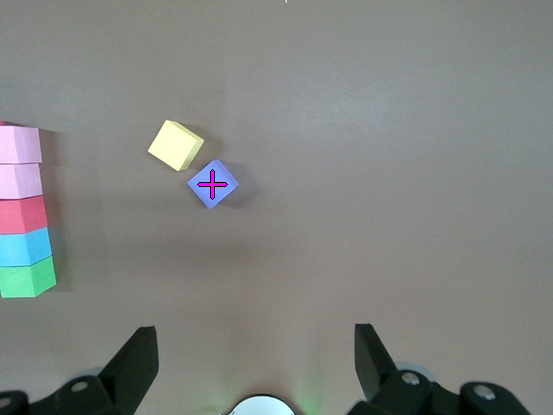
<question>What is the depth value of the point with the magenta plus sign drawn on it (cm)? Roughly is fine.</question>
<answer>approx. 57 centimetres</answer>
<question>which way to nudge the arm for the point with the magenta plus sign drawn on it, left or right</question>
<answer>left</answer>
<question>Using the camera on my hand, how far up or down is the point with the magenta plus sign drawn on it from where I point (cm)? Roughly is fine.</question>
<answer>up: 5 centimetres</answer>
